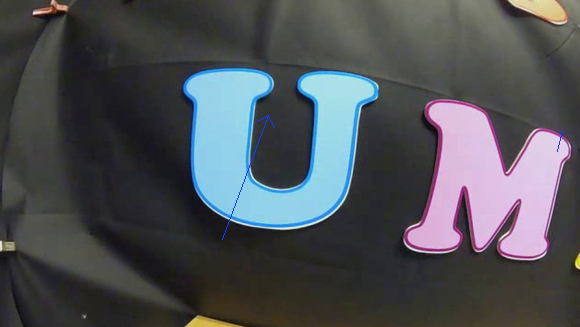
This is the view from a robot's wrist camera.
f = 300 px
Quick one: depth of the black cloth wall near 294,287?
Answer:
53.0 cm
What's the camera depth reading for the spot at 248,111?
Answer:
48.6 cm
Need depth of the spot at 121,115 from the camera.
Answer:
54.5 cm
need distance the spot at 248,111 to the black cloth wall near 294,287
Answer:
38.6 cm
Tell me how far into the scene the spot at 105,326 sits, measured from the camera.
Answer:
51.6 cm
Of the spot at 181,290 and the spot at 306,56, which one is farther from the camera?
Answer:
the spot at 181,290
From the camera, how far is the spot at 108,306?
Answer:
53.9 cm
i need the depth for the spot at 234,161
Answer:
50.0 cm
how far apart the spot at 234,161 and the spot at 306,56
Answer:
23.5 cm
